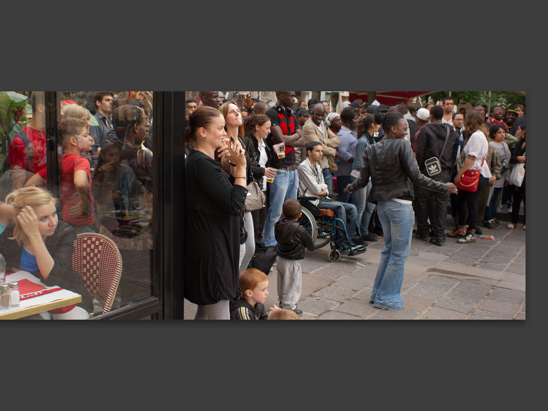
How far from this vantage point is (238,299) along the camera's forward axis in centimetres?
324

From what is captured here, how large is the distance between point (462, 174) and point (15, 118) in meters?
3.47

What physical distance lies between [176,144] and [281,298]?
1.24 m

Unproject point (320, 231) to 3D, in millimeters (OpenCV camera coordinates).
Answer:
(371, 205, 4225)

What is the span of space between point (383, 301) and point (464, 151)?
5.57 ft

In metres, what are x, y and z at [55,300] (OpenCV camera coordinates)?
(-1.26, 0.55, 3.01)

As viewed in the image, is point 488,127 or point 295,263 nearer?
point 295,263

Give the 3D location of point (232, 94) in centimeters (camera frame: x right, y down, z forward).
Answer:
(-26, -70, 332)

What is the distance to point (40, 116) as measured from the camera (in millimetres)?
2904

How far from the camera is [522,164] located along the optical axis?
3.91 m

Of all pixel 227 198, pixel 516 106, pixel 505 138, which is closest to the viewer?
pixel 227 198

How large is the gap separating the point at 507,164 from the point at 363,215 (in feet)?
3.94

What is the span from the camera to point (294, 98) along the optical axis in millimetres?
3903

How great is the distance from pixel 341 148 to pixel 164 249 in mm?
1963

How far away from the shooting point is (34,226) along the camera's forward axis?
2.98 meters

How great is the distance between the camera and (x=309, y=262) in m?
3.69

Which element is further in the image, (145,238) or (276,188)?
(276,188)

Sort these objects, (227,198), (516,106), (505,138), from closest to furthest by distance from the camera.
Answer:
(227,198)
(516,106)
(505,138)

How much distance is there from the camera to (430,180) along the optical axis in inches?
143

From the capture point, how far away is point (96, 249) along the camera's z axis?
3105mm

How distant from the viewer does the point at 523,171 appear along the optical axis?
3911 millimetres

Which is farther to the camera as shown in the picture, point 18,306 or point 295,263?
point 295,263

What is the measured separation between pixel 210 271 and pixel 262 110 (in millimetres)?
1606
